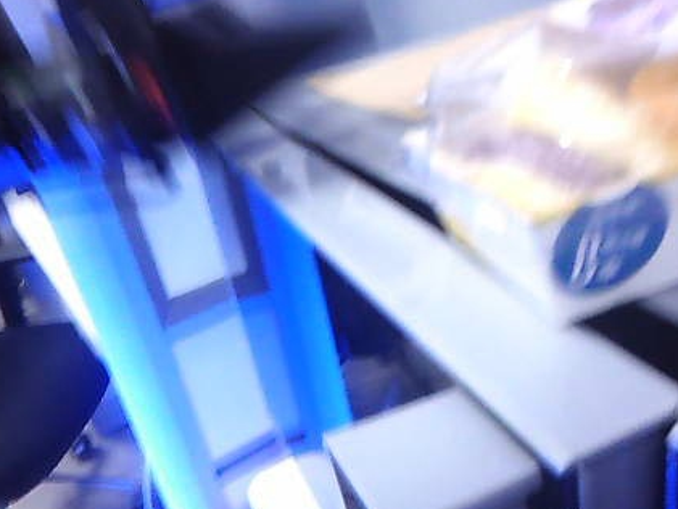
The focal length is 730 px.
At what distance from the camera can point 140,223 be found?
1.887 feet

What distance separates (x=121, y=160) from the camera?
307 millimetres

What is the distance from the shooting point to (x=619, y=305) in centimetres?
17.6

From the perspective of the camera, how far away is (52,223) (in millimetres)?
543

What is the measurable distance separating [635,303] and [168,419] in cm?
51.7

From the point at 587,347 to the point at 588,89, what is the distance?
2.49 inches

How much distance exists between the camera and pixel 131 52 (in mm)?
278

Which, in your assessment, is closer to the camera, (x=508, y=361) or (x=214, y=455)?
(x=508, y=361)

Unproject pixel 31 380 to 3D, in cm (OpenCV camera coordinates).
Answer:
(-55.5, 22.9, 132.0)

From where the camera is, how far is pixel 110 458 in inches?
66.64

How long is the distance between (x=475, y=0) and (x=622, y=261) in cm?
61.7

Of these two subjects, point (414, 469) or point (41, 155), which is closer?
point (414, 469)

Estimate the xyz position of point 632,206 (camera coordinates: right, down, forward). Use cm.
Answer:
(6.2, -1.0, 15.7)

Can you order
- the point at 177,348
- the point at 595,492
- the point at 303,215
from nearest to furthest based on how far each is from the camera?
the point at 595,492, the point at 303,215, the point at 177,348

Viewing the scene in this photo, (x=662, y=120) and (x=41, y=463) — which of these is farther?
(x=41, y=463)

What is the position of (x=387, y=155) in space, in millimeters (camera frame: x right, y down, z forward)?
(20, -41, 305)

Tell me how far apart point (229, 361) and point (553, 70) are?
0.50 m

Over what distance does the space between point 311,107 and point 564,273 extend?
0.815ft

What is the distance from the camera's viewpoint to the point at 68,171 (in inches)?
12.79

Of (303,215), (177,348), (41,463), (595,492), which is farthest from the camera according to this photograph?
(41,463)

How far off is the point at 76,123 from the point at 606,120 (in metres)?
0.22

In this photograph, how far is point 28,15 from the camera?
1.341 feet

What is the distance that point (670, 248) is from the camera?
0.549 ft
